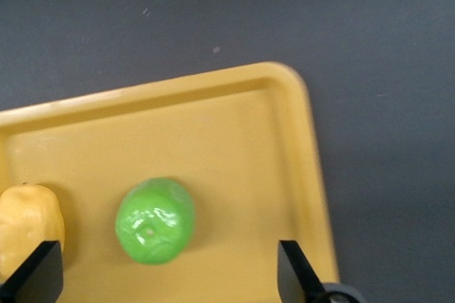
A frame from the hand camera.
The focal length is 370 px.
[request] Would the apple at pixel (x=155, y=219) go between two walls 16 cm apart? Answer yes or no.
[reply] Yes.
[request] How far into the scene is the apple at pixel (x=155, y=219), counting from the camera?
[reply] 29.9 cm.
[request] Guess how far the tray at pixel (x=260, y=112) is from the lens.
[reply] 36.5 cm.
